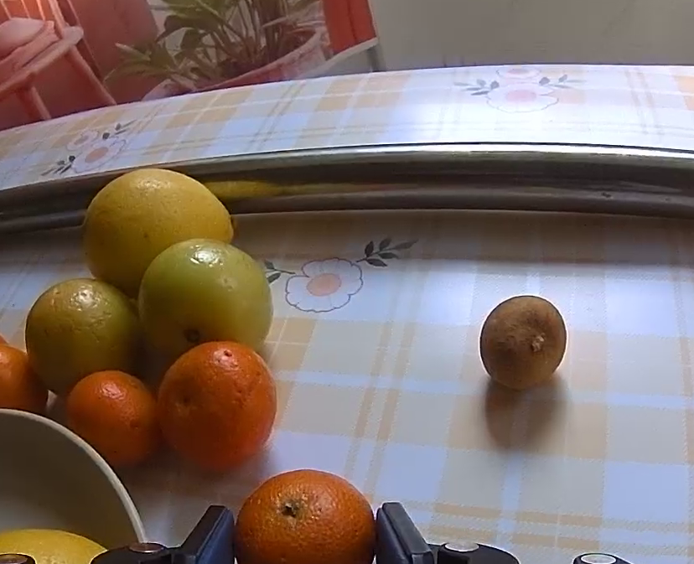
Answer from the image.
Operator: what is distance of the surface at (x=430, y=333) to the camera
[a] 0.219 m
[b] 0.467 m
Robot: a
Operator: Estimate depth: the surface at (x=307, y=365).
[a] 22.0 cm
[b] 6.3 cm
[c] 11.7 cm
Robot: a
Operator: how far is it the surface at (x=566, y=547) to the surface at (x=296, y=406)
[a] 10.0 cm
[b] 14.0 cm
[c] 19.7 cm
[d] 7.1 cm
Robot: a
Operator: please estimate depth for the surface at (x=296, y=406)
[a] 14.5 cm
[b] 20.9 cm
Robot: b
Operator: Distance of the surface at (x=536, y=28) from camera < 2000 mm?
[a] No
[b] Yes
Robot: b
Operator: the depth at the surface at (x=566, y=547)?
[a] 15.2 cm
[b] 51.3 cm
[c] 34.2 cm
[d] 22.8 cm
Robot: a
